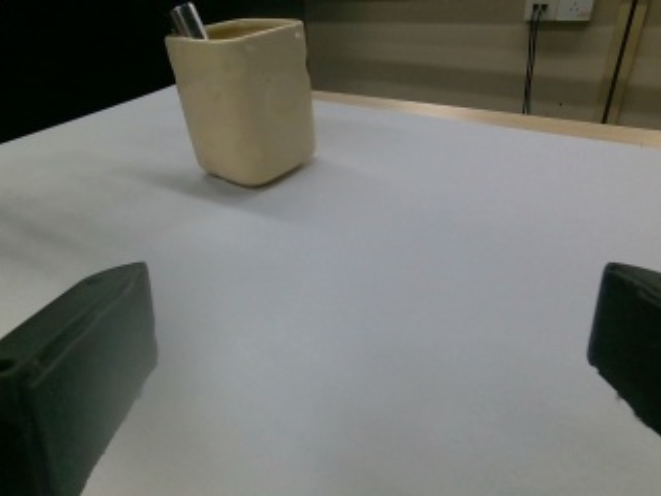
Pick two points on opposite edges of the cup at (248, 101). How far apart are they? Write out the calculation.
Real size ≈ 9.5 cm
Edges: (186, 117), (308, 87)
Apparent size = √((308 - 186)² + (117 - 87)²) = 126 px
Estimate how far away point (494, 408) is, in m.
0.171
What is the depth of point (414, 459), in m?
0.157
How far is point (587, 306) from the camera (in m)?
0.210
